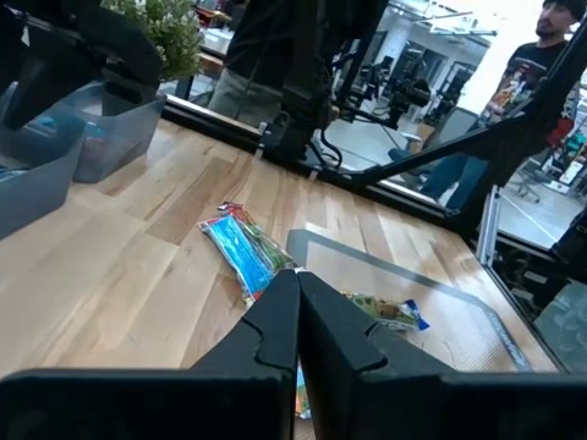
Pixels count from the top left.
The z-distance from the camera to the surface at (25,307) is 260mm.
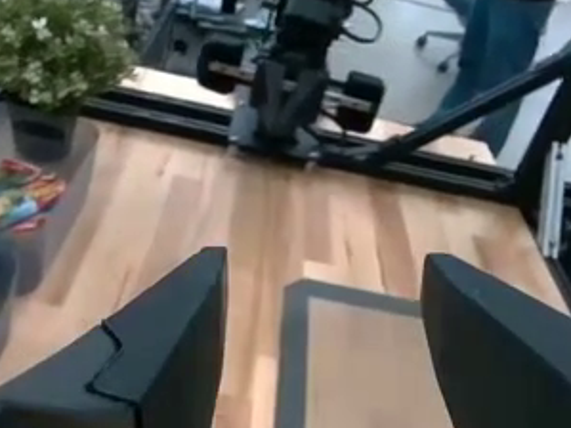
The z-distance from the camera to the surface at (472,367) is 86mm.
